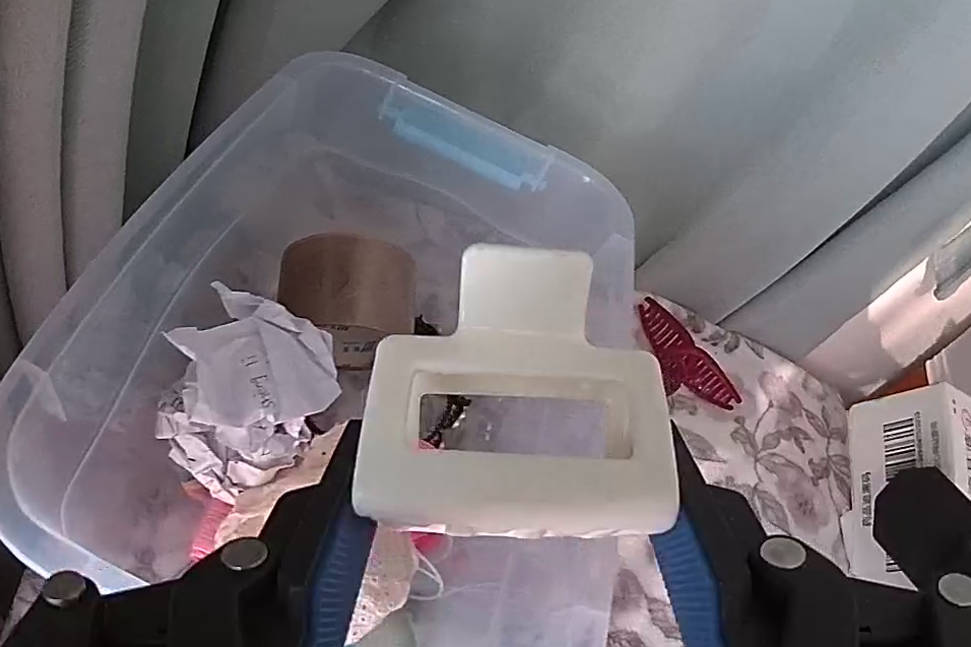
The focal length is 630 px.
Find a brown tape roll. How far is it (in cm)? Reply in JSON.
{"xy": [352, 285], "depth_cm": 34.4}
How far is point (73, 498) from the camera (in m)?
0.18
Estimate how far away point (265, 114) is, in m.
0.28
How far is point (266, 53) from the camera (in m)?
0.43
